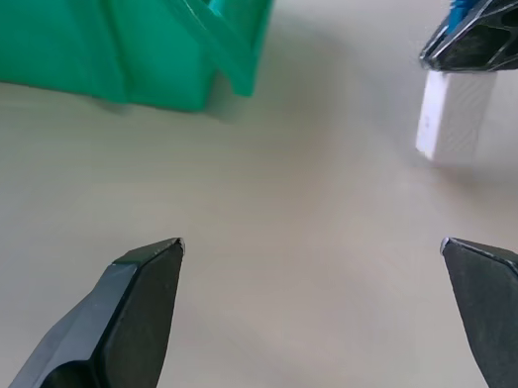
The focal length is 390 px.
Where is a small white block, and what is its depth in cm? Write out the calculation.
Pixel: (455, 106)
Opposite edges: (421, 110), (482, 121)
Span in the image = √((482 - 421)² + (121 - 110)²) = 62 px
True span ≈ 2.6 cm
Depth = focal length × true span / span in the image = 390 × 2.6 / 62 = 16.4 cm
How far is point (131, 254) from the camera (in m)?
0.085
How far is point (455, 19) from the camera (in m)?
0.133
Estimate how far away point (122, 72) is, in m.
0.171
